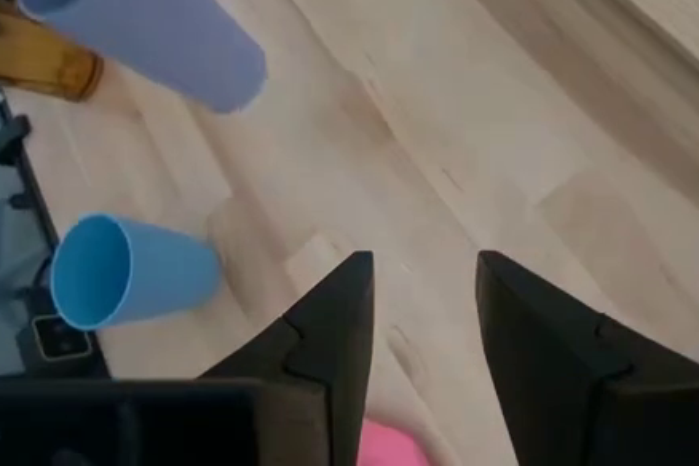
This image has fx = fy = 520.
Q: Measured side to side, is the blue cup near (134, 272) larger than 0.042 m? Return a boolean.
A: true
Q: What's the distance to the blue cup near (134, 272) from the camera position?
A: About 0.336 m.
